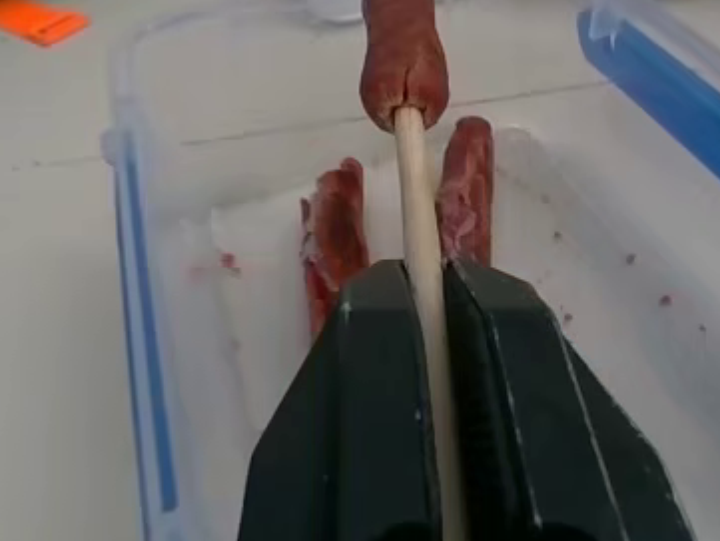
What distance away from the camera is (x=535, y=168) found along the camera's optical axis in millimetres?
245

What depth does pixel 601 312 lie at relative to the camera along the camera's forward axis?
0.199m

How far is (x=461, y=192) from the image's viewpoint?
201 millimetres

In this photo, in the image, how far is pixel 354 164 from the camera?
0.236 meters

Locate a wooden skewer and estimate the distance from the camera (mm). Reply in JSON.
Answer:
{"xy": [421, 224], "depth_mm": 101}

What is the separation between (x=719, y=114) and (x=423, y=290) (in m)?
0.118

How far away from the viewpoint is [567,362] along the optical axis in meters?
0.072

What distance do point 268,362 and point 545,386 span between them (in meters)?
0.141

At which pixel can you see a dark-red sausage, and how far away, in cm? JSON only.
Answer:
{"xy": [399, 46], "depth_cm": 13.1}

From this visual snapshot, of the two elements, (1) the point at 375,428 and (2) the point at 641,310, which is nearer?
(1) the point at 375,428

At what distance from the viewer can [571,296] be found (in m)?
0.205

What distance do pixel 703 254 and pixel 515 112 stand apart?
8.5 centimetres

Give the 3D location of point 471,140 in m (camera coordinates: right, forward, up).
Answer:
(0.031, 0.220, 0.036)

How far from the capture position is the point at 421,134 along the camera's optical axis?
0.399 feet

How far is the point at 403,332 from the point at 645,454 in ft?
0.078

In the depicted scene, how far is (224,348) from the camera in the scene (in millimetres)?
213

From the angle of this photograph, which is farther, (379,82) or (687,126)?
(687,126)

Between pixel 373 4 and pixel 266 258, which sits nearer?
pixel 373 4

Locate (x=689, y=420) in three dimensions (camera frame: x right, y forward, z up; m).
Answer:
(0.072, 0.174, -0.033)
